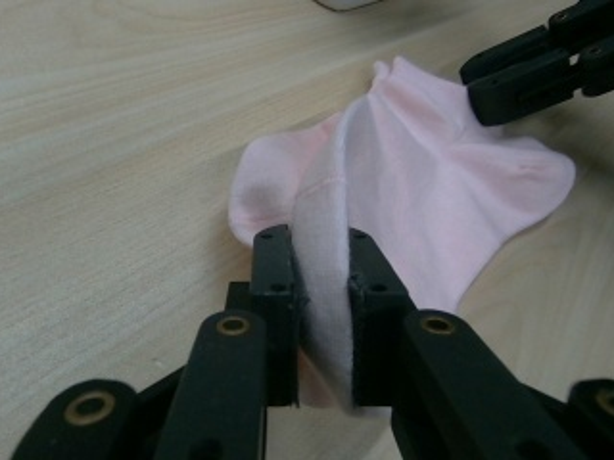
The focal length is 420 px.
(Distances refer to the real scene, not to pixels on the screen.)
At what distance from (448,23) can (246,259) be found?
0.705 feet

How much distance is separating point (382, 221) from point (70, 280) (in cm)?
10.3

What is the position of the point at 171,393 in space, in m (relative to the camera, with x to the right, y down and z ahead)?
(-0.022, 0.026, 0.065)

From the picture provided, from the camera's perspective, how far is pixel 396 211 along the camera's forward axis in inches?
6.34

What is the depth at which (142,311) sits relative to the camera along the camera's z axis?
11.3 centimetres

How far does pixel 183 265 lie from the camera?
12.4 centimetres

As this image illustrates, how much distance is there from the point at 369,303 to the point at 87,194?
95 mm

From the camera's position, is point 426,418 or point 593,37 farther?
point 593,37

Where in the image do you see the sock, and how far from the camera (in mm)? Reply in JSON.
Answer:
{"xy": [434, 181], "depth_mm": 180}

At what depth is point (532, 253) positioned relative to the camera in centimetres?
18.7

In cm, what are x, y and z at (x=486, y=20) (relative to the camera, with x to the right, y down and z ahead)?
(11.7, -13.8, 28.1)

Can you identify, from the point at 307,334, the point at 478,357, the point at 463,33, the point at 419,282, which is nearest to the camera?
the point at 478,357

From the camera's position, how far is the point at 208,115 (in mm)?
156

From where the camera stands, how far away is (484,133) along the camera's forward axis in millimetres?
210

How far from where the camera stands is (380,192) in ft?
0.53

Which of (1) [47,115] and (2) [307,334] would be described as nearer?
(2) [307,334]

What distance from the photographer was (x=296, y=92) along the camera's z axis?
18.1 centimetres

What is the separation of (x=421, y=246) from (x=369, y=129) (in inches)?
2.13
